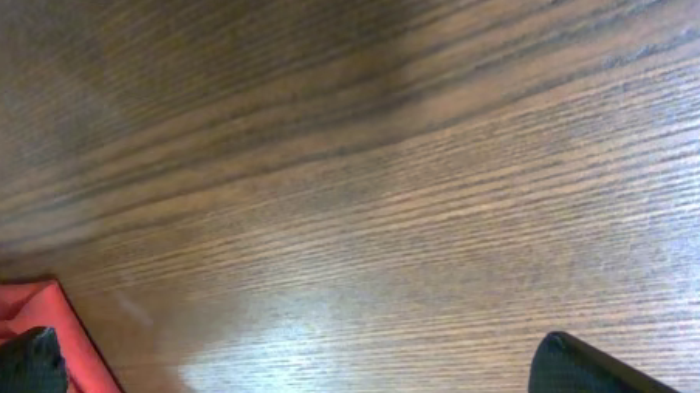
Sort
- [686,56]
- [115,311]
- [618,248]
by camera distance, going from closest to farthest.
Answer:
[686,56] < [618,248] < [115,311]

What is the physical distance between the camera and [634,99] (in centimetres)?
12.9

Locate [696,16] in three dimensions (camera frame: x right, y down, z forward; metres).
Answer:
(0.077, -0.041, 0.118)

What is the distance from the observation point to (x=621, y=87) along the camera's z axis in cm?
12.9

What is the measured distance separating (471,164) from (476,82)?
0.024m

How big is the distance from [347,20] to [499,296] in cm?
9.7

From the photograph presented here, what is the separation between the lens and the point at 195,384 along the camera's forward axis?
0.771 feet

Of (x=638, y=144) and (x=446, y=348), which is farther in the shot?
(x=446, y=348)

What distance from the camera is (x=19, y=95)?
19.2 centimetres

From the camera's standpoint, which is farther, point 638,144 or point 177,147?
point 177,147

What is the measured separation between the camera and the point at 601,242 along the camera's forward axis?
0.485 feet

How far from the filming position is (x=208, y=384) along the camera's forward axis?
232 mm

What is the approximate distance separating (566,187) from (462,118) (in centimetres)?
3.4

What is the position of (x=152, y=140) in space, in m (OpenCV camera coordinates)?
(-0.074, -0.021, 0.180)

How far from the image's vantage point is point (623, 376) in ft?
0.258

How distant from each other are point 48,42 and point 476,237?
16.8 centimetres

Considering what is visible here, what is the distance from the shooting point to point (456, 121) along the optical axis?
14.4cm

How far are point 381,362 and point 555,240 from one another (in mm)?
80

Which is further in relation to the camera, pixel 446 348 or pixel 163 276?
pixel 163 276

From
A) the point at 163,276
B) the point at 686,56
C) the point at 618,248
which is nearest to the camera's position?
the point at 686,56

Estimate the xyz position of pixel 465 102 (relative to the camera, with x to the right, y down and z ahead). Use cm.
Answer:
(3.1, -2.6, 14.1)

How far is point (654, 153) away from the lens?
134mm

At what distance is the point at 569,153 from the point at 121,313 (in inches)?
7.92
